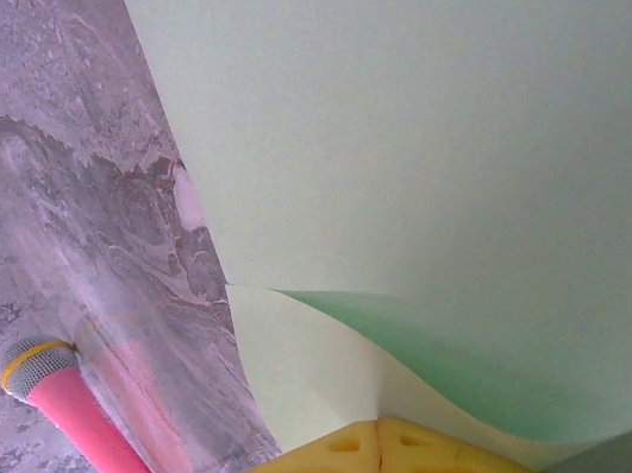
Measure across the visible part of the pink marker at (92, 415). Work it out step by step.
Real size ≈ 14.1 cm
Opposite edges: (13, 345), (147, 465)
Apparent size = √((147 - 13)² + (465 - 345)²) = 180 px
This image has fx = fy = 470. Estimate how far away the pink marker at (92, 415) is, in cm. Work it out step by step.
Distance = focal length · real size / apparent size = 470 · 14.1 / 180 = 36.8 cm
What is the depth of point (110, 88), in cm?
12.3
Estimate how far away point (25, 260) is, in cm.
38.8
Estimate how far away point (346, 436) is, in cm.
8.1
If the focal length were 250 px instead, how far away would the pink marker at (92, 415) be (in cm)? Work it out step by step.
Distance = focal length · real size / apparent size = 250 · 14.1 / 180 = 19.6 cm
